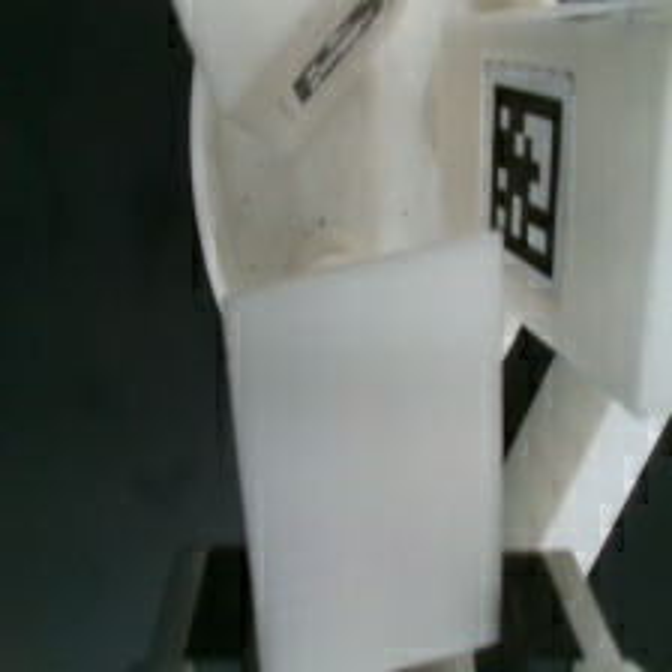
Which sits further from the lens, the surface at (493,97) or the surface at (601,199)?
The surface at (493,97)

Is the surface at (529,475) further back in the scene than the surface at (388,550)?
Yep

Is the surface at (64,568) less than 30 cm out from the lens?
Yep

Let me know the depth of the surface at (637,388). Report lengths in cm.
7.8 cm

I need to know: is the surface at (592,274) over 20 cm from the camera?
Nope

